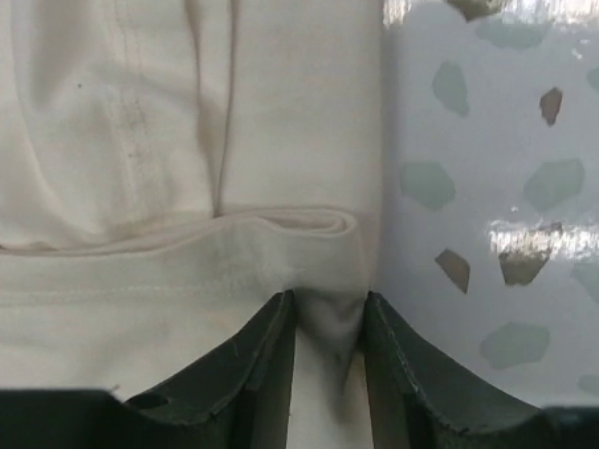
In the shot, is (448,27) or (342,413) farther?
(342,413)

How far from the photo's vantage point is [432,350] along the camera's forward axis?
0.10 metres

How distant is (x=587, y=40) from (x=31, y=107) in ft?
0.45

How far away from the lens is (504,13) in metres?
0.12

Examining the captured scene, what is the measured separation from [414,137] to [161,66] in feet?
0.22

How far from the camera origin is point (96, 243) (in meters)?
0.15

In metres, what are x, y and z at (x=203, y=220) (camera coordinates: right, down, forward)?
(-0.026, -0.001, 0.143)

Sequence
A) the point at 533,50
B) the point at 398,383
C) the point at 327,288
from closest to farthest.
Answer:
the point at 398,383, the point at 533,50, the point at 327,288

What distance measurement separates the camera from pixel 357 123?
0.13 meters

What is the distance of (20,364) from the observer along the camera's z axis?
0.17 metres

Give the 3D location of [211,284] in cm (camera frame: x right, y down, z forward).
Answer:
(-2.5, 1.7, 14.9)

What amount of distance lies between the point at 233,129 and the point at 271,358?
0.06 metres

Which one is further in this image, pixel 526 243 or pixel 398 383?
pixel 526 243

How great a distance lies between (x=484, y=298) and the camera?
0.466 feet

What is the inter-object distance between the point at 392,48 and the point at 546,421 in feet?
0.37

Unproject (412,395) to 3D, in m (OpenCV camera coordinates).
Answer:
(0.017, 0.025, 0.075)

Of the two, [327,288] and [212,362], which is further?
[327,288]

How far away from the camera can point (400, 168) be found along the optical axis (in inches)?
5.36

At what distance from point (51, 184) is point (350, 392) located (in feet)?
0.34

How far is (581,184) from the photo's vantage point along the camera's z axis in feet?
0.42

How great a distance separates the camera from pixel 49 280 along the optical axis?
0.16 meters

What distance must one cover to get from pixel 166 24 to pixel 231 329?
0.274 ft

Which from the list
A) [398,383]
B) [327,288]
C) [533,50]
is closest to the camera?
[398,383]
